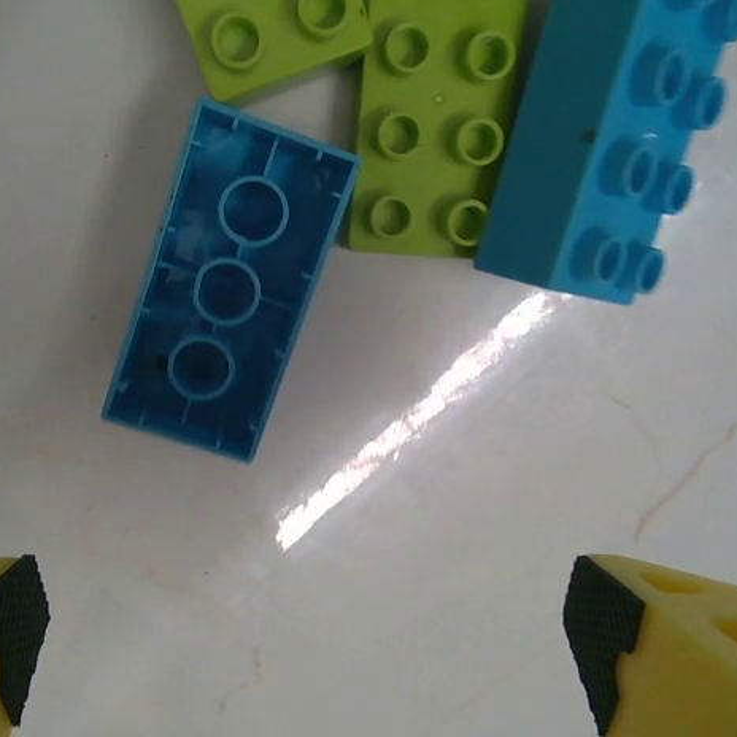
The side-to-side move that centers the gripper on the studs-up blue brick near 617,134 is 5.6 cm right.
The lateral offset of the upturned blue brick near 229,278 from the gripper fingertips is 1.4 cm left.
In the gripper's forward direction, the gap from the tips to the upturned blue brick near 229,278 measures 4.6 cm.
To face the upturned blue brick near 229,278 head-on, the arm should shift in its camera frame up.
In tool coordinates, the vertical delta from the gripper's pointing axis to the studs-up blue brick near 617,134 is 6.0 cm up.
